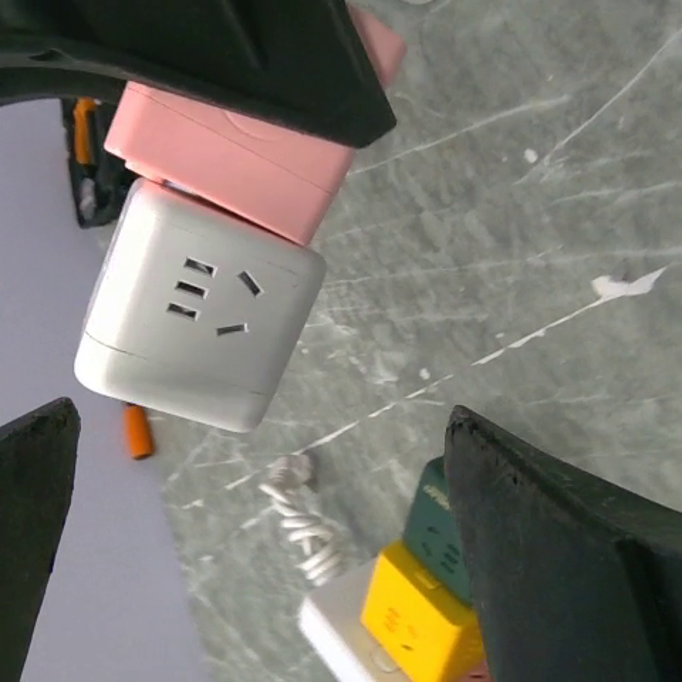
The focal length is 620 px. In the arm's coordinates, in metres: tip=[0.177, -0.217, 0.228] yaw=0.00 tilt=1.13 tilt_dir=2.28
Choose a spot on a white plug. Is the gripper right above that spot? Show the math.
White plug: pixel (206, 284)
Going straight down, the gripper lands at: (663, 350)
Gap right in the image ≈ -0.023 m
Gap up in the image ≈ 0.031 m
Image right, in the arm's axes = (cos(yaw), sin(yaw)) = (cos(0.00), sin(0.00)) = (1.000, 0.000)
Image up, in the arm's axes = (-sin(yaw), cos(yaw)) = (0.000, 1.000)
Move = gap right * image right + gap up * image up = -0.023 * (1.000, 0.000) + 0.031 * (0.000, 1.000) = (-0.023, 0.031) m
New position = tip + move = (0.177, -0.217) + (-0.023, 0.031) = (0.154, -0.186) m
Distance to move = sqrt((-0.023)^2 + 0.031^2) = 0.039 m
Lined up (within 0.02 m)? 0.039 >= 0.02, so no
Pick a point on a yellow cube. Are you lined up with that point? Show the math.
Yellow cube: pixel (415, 617)
Going straight down, the gripper lands at: (663, 350)
Gap right in the image ≈ -0.082 m
Gap up in the image ≈ -0.148 m
Image right, in the arm's axes = (cos(yaw), sin(yaw)) = (cos(0.00), sin(0.00)) = (1.000, 0.000)
Image up, in the arm's axes = (-sin(yaw), cos(yaw)) = (0.000, 1.000)
Move = gap right * image right + gap up * image up = -0.082 * (1.000, 0.000) + (-0.148) * (0.000, 1.000) = (-0.082, -0.148) m
New position = tip + move = (0.177, -0.217) + (-0.082, -0.148) = (0.095, -0.365) m
Distance to move = sqrt((-0.082)^2 + (-0.148)^2) = 0.169 m
Lined up (within 0.02 m)? 0.169 >= 0.02, so no
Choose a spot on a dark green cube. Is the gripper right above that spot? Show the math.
Dark green cube: pixel (432, 539)
Going straight down, the gripper lands at: (663, 350)
Gap right in the image ≈ -0.078 m
Gap up in the image ≈ -0.104 m
Image right, in the arm's axes = (cos(yaw), sin(yaw)) = (cos(0.00), sin(0.00)) = (1.000, 0.000)
Image up, in the arm's axes = (-sin(yaw), cos(yaw)) = (0.000, 1.000)
Move = gap right * image right + gap up * image up = -0.078 * (1.000, 0.000) + (-0.104) * (0.000, 1.000) = (-0.078, -0.104) m
New position = tip + move = (0.177, -0.217) + (-0.078, -0.104) = (0.099, -0.321) m
Distance to move = sqrt((-0.078)^2 + (-0.104)^2) = 0.130 m
Lined up (within 0.02 m)? 0.130 >= 0.02, so no
